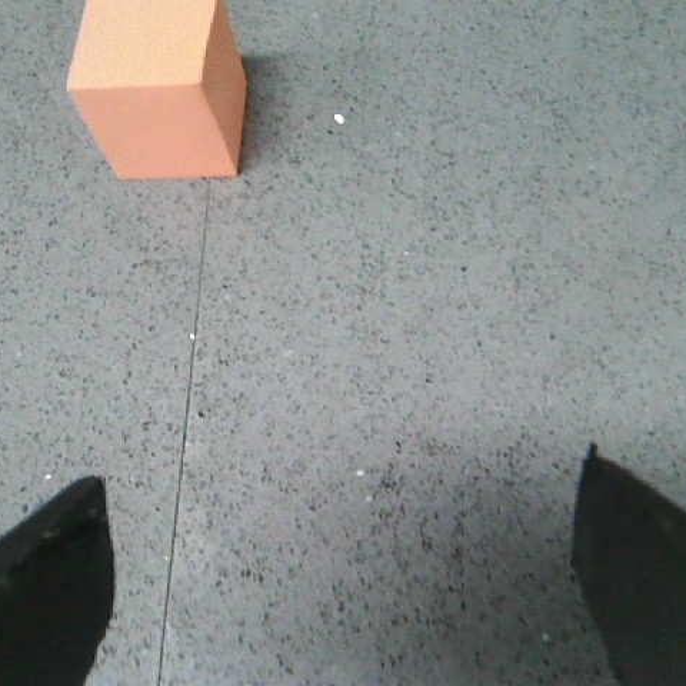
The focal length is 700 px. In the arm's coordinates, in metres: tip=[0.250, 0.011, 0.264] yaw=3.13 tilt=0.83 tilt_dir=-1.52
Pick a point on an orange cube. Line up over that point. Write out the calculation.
Orange cube: pixel (157, 75)
Going straight down, the gripper lands at: (378, 609)
Offset right in the picture: about -0.080 m
Offset up in the picture: about 0.205 m
Picture right, in the arm's axes = (cos(yaw), sin(yaw)) = (cos(3.13), sin(3.13)) = (-1.000, 0.012)
Picture up, in the arm's axes = (-sin(yaw), cos(yaw)) = (-0.012, -1.000)
Move = offset right * picture right + offset up * picture up = -0.080 * (-1.000, 0.012) + 0.205 * (-0.012, -1.000) = (0.078, -0.206) m
Target = tip + move = (0.250, 0.011) + (0.078, -0.206) = (0.328, -0.195) m
Length of the move = sqrt(0.078^2 + (-0.206)^2) = 0.220 m
Lined up before the move (within 0.02 m)? 0.220 >= 0.02, so no
